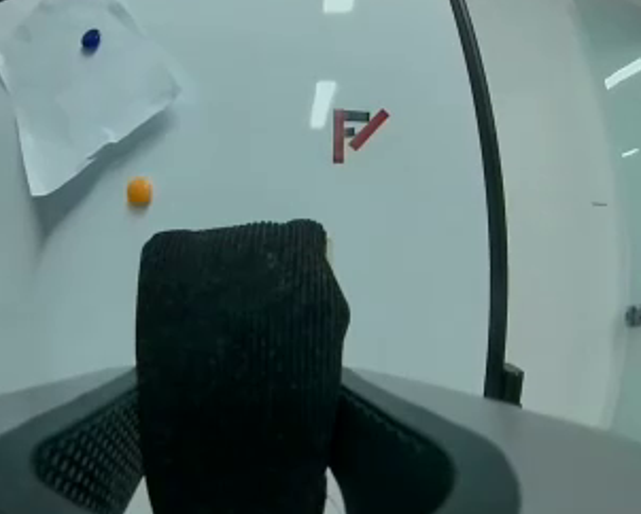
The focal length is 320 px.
**Estimate the distance from the camera to the spot at x=255, y=260. Report lengths in m.**
0.088

**What's the camera depth reading for the black felt eraser located at x=240, y=389 (m)?**
0.083

**Range to the whiteboard located at x=236, y=149 (m)?**
0.305

**Camera-wise, the spot at x=270, y=493 or the spot at x=75, y=179, which is closer?**
spot at x=270, y=493

